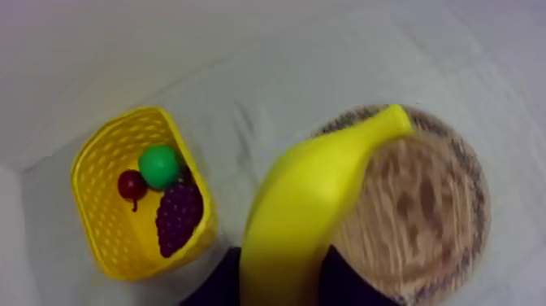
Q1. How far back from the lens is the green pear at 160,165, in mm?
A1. ~449 millimeters.

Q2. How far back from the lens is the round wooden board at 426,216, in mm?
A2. ~435 millimeters.

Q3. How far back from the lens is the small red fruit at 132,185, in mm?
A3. ~459 millimeters.

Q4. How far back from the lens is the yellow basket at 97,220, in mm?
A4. ~393 millimeters.

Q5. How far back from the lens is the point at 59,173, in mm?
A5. ~535 millimeters.

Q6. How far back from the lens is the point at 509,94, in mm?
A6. ~476 millimeters.

